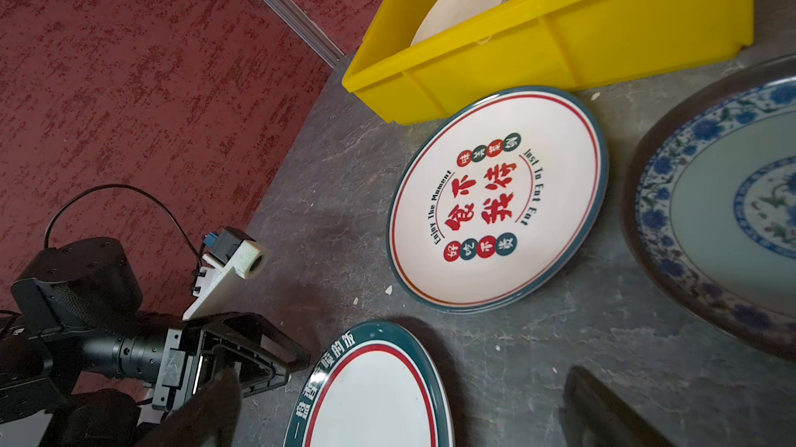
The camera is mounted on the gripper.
Relative to the yellow plastic bin at (644,5), the gripper is on the left.
To line the smaller blue-patterned plate at (746,209) up with the gripper, the robot's other arm would have to move it in this image to the left.
The smaller blue-patterned plate at (746,209) is the target; the vertical direction the yellow plastic bin at (644,5) needs to travel in the image is down.
